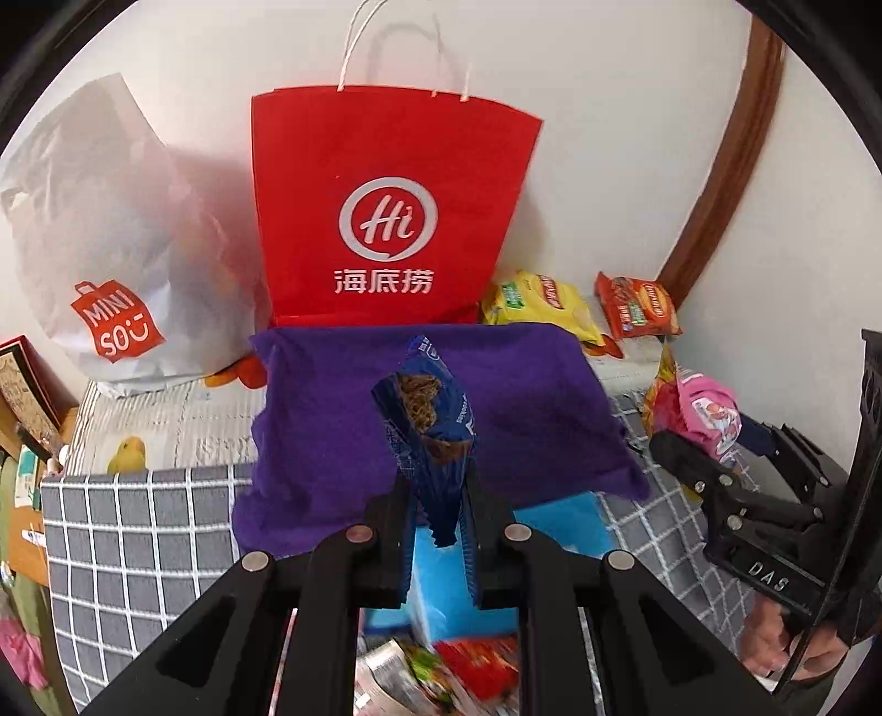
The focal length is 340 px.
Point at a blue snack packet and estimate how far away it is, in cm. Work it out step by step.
Location: (420, 401)
Endpoints: (395, 455), (473, 425)
Size in the image = √((473 - 395)² + (455 - 425)²) = 84 px
Physical size ≈ 2.5 cm
Distance from the camera = focal length · physical size / size in the image = 340 · 2.5 / 84 = 10.1 cm
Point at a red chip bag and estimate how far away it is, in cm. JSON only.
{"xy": [638, 307], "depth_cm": 49.5}
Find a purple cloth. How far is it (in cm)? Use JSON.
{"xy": [549, 436], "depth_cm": 33.8}
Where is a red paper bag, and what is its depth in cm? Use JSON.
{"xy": [387, 192], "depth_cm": 24.7}
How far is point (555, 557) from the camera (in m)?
0.063
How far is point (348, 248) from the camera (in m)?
0.282
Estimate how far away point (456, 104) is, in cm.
19.1
